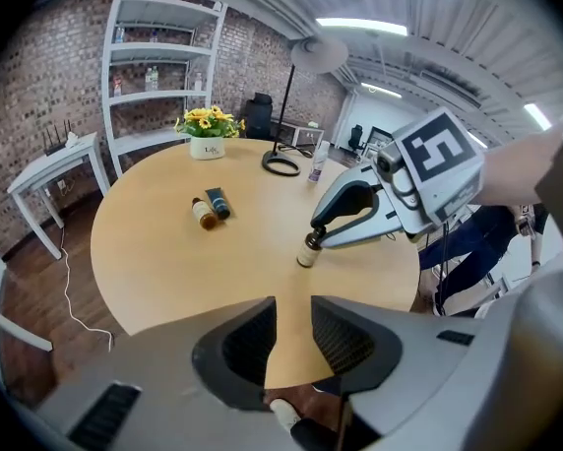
Input: Quick one: depth of the black cap at [318, 231]? (Unit: millimetres) Leave out the unit.
Output: 203
Input: In this picture, how far from the camera is the spot at [230, 143]? (Unit: millimetres) Leave out the unit.
Output: 681
Input: please estimate depth for the spot at [319, 206]
(Unit: millimetres) Leave out the unit.
Output: 205
Input: Give me the range from the camera to the spot at [393, 119]. (Unit: millimetres) Leave out the unit.
Output: 3563
Input: In this picture, how far from the camera is the spot at [311, 126]? (Unit: millimetres) Leave out the unit.
Output: 2734
